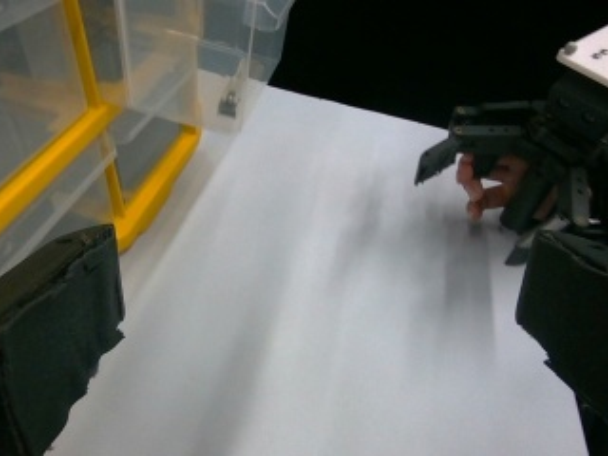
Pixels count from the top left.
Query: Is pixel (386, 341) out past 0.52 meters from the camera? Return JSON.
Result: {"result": false}
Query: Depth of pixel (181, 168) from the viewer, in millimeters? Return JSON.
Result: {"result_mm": 380}
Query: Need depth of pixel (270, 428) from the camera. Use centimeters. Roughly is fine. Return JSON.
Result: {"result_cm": 25}
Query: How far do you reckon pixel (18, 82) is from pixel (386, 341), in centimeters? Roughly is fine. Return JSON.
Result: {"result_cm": 28}
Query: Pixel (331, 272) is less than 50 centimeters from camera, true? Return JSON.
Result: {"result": true}
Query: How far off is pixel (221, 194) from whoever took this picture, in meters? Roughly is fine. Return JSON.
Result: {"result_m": 0.38}
